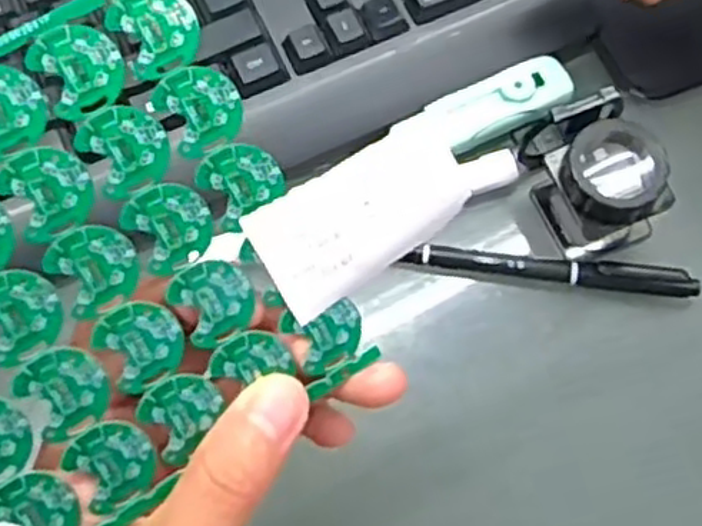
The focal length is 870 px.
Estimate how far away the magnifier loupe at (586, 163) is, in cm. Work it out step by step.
Endpoints: (556, 108), (629, 246)
Physical span ≈ 6.3 cm
Span in the image = √((629 - 556)² + (246 - 108)²) = 156 px
Distance = focal length × physical span / span in the image = 870 × 6.3 / 156 = 35.1 cm
